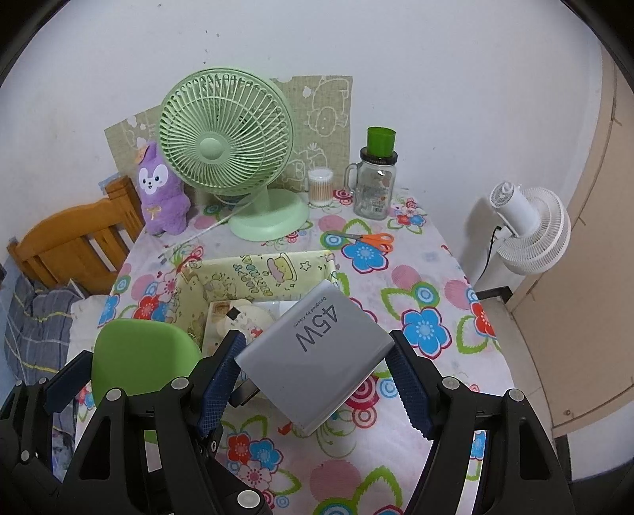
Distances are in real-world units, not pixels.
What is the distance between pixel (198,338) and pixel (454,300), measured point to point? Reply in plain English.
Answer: It's about 0.393 m.
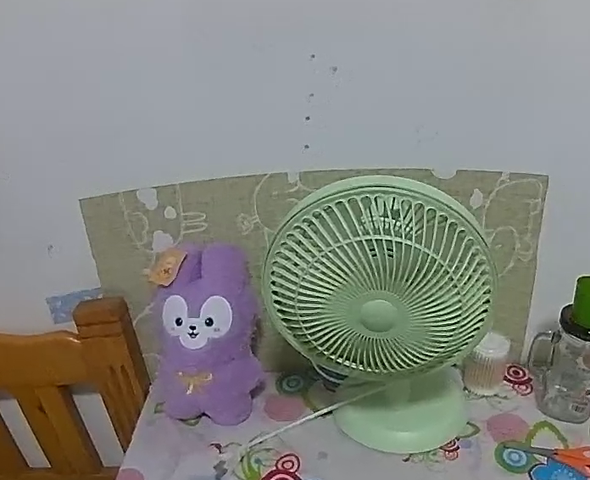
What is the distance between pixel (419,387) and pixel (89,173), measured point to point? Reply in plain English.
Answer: It's about 0.506 m.
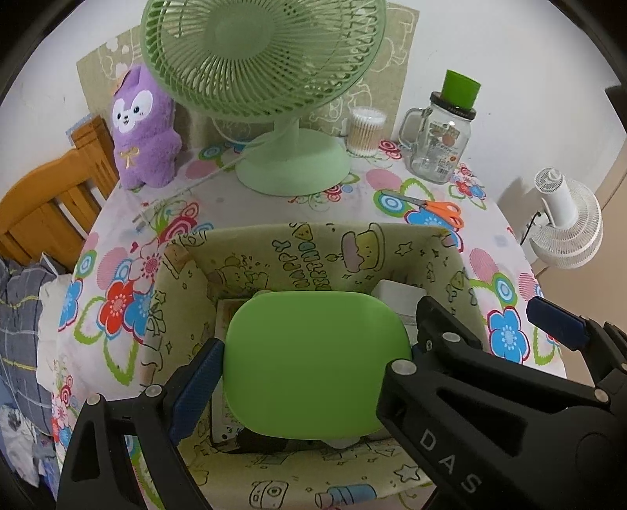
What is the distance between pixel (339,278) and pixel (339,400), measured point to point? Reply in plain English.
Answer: It's about 0.105 m.
